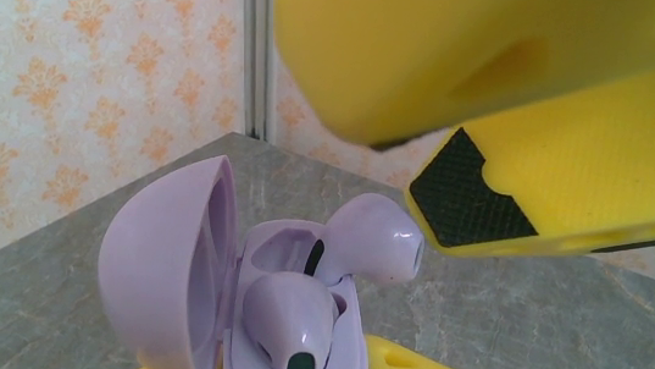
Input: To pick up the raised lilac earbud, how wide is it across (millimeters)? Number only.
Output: 16
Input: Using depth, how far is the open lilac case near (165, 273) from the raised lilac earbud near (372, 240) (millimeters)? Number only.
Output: 33
